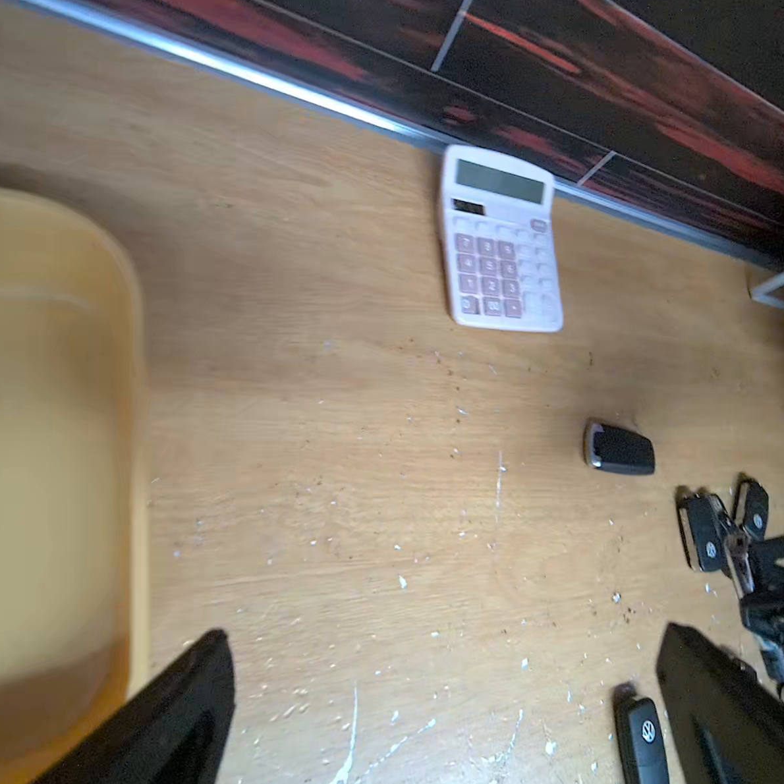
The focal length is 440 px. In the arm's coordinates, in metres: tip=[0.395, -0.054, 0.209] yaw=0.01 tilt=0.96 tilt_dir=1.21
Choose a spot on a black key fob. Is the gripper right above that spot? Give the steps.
Black key fob: pixel (616, 449)
Where the gripper would land: (283, 616)
Gap right in the image ≈ 0.272 m
Gap up in the image ≈ 0.125 m
Image right, in the arm's axes = (cos(yaw), sin(yaw)) = (cos(0.01), sin(0.01)) = (1.000, 0.010)
Image up, in the arm's axes = (-sin(yaw), cos(yaw)) = (-0.010, 1.000)
Move = gap right * image right + gap up * image up = 0.272 * (1.000, 0.010) + 0.125 * (-0.010, 1.000) = (0.271, 0.128) m
Target = tip + move = (0.395, -0.054) + (0.271, 0.128) = (0.666, 0.074) m
Distance to move = sqrt(0.271^2 + 0.128^2) = 0.300 m
Lined up (within 0.02 m)? 0.300 >= 0.02, so no
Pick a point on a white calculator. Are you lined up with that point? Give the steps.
White calculator: pixel (498, 191)
Where the gripper would land: (283, 616)
Gap right in the image ≈ 0.141 m
Gap up in the image ≈ 0.335 m
Image right, in the arm's axes = (cos(yaw), sin(yaw)) = (cos(0.01), sin(0.01)) = (1.000, 0.010)
Image up, in the arm's axes = (-sin(yaw), cos(yaw)) = (-0.010, 1.000)
Move = gap right * image right + gap up * image up = 0.141 * (1.000, 0.010) + 0.335 * (-0.010, 1.000) = (0.138, 0.336) m
Target = tip + move = (0.395, -0.054) + (0.138, 0.336) = (0.533, 0.282) m
Distance to move = sqrt(0.138^2 + 0.336^2) = 0.363 m
Lined up (within 0.02 m)? 0.363 >= 0.02, so no
